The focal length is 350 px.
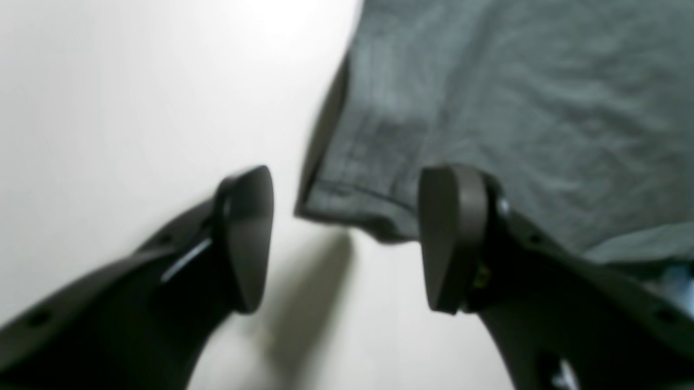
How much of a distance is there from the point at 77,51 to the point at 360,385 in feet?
0.538

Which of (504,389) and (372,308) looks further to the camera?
(504,389)

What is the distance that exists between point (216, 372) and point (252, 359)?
13 millimetres

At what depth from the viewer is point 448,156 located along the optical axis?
0.170 m

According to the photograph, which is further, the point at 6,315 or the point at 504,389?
the point at 504,389

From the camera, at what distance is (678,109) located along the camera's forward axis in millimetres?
319

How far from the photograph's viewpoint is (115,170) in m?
0.105

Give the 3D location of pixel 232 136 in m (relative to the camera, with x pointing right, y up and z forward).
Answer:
(-0.038, 0.020, 0.120)

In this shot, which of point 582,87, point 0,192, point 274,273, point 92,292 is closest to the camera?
point 92,292

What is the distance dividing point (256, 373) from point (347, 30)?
0.137 meters

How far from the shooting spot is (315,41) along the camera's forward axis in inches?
5.15

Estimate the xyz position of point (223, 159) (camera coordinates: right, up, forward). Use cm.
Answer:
(-4.1, 1.2, 12.0)

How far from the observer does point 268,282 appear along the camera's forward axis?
13.4 centimetres

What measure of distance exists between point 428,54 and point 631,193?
0.836 ft

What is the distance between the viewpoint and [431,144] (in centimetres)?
16.2

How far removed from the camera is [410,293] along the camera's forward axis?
17.2cm

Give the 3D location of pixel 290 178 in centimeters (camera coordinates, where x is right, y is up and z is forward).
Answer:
(-2.1, 0.6, 13.2)

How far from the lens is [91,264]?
104 millimetres

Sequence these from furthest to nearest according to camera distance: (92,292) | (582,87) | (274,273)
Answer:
(582,87) > (274,273) > (92,292)

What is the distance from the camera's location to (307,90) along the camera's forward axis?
13.1 cm

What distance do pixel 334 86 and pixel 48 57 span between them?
85 mm

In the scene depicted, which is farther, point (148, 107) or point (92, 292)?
point (148, 107)
